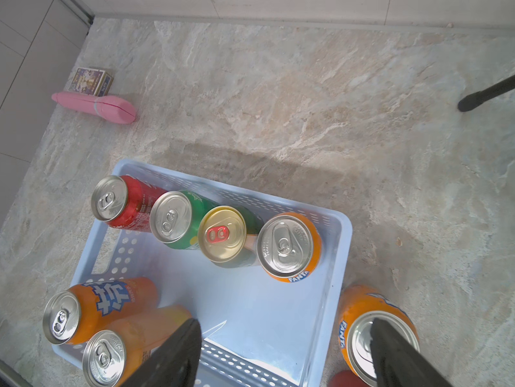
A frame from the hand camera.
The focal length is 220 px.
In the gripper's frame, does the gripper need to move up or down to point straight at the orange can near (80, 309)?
Down
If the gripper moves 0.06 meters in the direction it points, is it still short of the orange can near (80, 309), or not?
Yes
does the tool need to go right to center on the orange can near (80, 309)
No
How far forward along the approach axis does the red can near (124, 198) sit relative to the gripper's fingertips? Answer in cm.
17.8 centimeters
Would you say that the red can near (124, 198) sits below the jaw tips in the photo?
No
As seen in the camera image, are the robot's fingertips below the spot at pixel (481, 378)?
No
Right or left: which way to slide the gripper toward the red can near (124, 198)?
Left
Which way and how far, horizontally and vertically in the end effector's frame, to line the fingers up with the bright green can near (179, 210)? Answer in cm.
Left: 12.0 centimeters, down: 2.6 centimeters
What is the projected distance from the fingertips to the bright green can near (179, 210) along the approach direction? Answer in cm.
15.2 centimeters
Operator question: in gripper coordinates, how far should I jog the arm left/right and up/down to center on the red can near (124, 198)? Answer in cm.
Left: 19.9 centimeters, down: 2.3 centimeters
